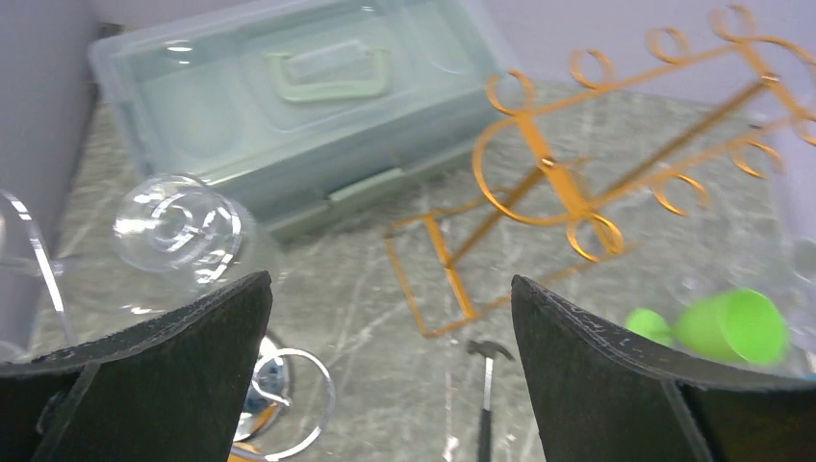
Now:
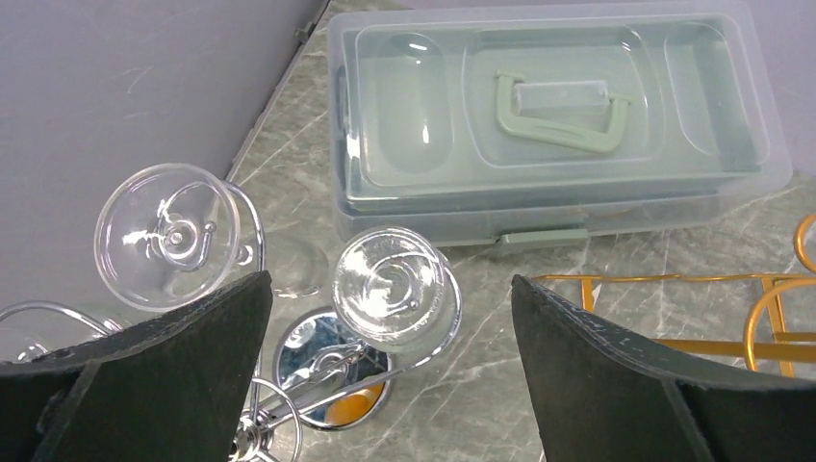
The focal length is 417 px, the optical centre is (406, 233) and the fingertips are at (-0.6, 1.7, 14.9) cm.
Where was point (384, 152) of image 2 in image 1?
[182, 148]
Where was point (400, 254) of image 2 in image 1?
[175, 197]
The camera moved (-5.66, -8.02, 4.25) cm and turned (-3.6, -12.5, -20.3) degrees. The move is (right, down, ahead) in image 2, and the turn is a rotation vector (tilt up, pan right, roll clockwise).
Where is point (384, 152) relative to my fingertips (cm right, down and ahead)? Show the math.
Same point in image 1: (182, 148)
Lens distortion: small
Without the rotation = (182, 148) rotated by (3.6, 12.5, 20.3) degrees = (328, 75)
Shift in y = 75 - 152 = -77 px
Pixels from centre = 75 - 233 = -158 px
Depth = (focal length × move down - pixels from centre × move ahead) / shift = (417 × (-8.02) - (-158) × 4.25) / (-77) = (-3344.34 - (-671.5)) / (-77) = -2672.84 / (-77) = 34.7 cm
Right of the camera = (x - centre x) × depth / focal length = (384 - 406) × 34.7 / 417 = -1.8 cm
Down from the camera = (y - centre y) × depth / focal length = (152 - 233) × 34.7 / 417 = -6.7 cm
From the fingertips = (right, down, depth) - fingertips = (-1.8, -6.7, 34.7) - (-0.6, 1.7, 14.9) = (-1.2, -8.4, 19.8) cm
Between the fingers? no
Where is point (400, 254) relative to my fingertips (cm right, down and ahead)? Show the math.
Same point in image 1: (175, 197)
Lens distortion: small
Without the rotation = (175, 197) rotated by (3.6, 12.5, 20.3) degrees = (307, 118)
Shift in y = 118 - 254 = -136 px
Pixels from centre = 118 - 233 = -115 px
Depth = (focal length × move down - pixels from centre × move ahead) / shift = (417 × (-8.02) - (-115) × 4.25) / (-136) = (-3344.34 - (-488.75)) / (-136) = -2855.59 / (-136) = 21.0 cm
Right of the camera = (x - centre x) × depth / focal length = (400 - 406) × 21.0 / 417 = -0.3 cm
Down from the camera = (y - centre y) × depth / focal length = (254 - 233) × 21.0 / 417 = 1.1 cm
From the fingertips = (right, down, depth) - fingertips = (-0.3, 1.1, 21.0) - (-0.6, 1.7, 14.9) = (0.3, -0.6, 6.1) cm
Between the fingers? no
